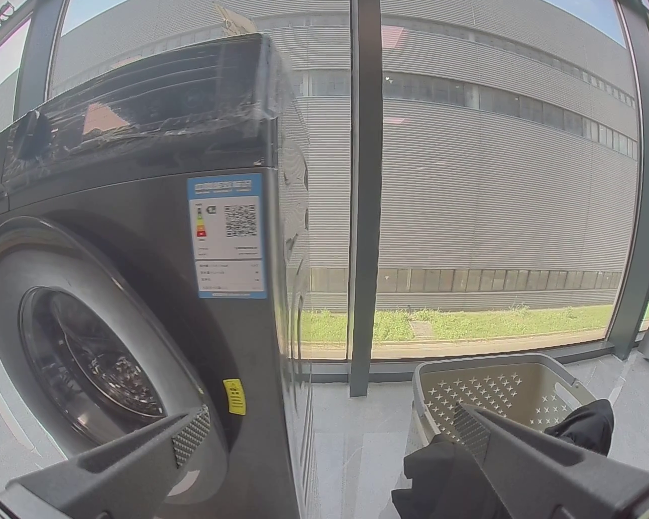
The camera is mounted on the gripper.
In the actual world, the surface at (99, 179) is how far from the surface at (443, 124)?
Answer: 932 mm
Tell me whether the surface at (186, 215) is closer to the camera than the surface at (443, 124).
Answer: yes
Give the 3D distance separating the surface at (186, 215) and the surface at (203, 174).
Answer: 39 mm
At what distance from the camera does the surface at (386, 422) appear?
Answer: 749 mm
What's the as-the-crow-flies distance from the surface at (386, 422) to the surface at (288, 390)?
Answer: 648 mm
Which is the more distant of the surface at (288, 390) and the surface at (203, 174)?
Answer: the surface at (288, 390)
